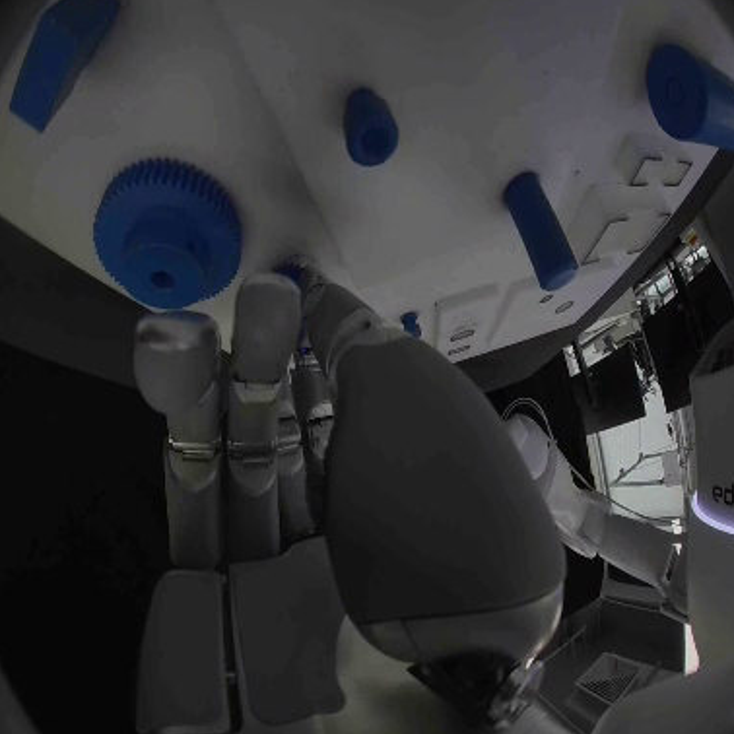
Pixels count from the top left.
Q: farther from camera: the spot at x=560, y=418 or the spot at x=449, y=268? Answer in a sentence.
A: I'd go with the spot at x=560, y=418.
Q: What distance is the spot at x=490, y=113 from the camera at? Tell me briefly.
A: About 2.5 in from the camera.
Q: does the spot at x=230, y=181 exceed 5 in in distance from the camera
A: No.
Q: Distance of the spot at x=441, y=173 from the lens? Answer in a sentence.
A: I'd say 3.2 in.
Q: What's the distance between the spot at x=441, y=173 and the spot at x=230, y=181? Answer in a sentence.
A: I get 3.0 in.
Q: What distance separates the spot at x=564, y=179 from the camera? Tell me briefly.
A: 3.4 in, roughly.
Q: Using depth, how far is the spot at x=560, y=418 from the spot at x=449, y=268? Tell me briefly.
A: Straight line: 57.7 in.
